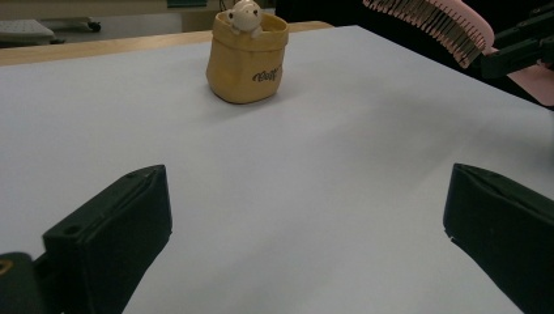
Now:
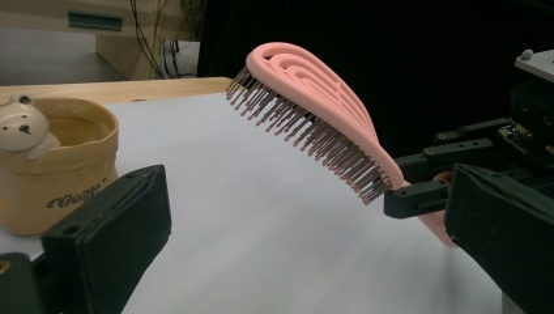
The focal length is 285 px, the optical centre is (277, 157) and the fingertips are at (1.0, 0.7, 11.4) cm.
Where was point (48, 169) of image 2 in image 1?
[258, 48]
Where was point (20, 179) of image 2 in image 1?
[243, 55]
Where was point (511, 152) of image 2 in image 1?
out of view
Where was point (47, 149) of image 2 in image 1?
[259, 32]
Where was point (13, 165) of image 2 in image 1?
[242, 43]
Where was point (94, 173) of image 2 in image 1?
[276, 58]
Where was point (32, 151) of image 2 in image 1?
[254, 31]
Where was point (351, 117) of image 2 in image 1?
out of view
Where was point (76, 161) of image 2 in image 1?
[270, 44]
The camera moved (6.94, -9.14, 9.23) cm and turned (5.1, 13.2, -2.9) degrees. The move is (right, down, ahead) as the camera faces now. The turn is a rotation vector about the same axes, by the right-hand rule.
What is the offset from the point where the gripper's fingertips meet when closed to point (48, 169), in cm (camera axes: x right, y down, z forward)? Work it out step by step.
In image 1: (258, 48)
Lens distortion: small
With the camera's turn undone = (258, 48) rotated by (-5.1, -13.2, 2.9) degrees = (197, 70)
Parallax in x = 197 − 48 = 149 px
Pixels from centre = 197 − 277 = -80 px
Depth = (focal length × move right − pixels from centre × move ahead) ÷ parallax = (285 × 6.94 − (-80) × 9.23) ÷ 149 = (1977.9 − (-738.4)) ÷ 149 = 2716.3 ÷ 149 = 18.2 cm
Right of the camera ≈ -14.8 cm
Down from the camera ≈ 0.8 cm
From the fingertips = (right, down, depth) − fingertips = (-14.8, 0.8, 18.2) − (1.0, 0.7, 11.4) = (-15.8, 0.1, 6.8) cm
Is that point where the fingertips would close? no
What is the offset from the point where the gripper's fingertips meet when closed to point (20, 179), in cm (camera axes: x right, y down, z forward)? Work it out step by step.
In image 1: (243, 55)
Lens distortion: small
With the camera's turn undone = (243, 55) rotated by (-5.1, -13.2, 2.9) degrees = (180, 75)
Parallax in x = 180 − 20 = 160 px
Pixels from centre = 180 − 277 = -97 px
Depth = (focal length × move right − pixels from centre × move ahead) ÷ parallax = (285 × 6.94 − (-97) × 9.23) ÷ 160 = (1977.9 − (-895.31)) ÷ 160 = 2873.21 ÷ 160 = 18.0 cm
Right of the camera ≈ -16.4 cm
Down from the camera ≈ 1.5 cm
From the fingertips = (right, down, depth) − fingertips = (-16.4, 1.5, 18.0) − (1.0, 0.7, 11.4) = (-17.4, 0.8, 6.6) cm
Is that point where the fingertips would close? no
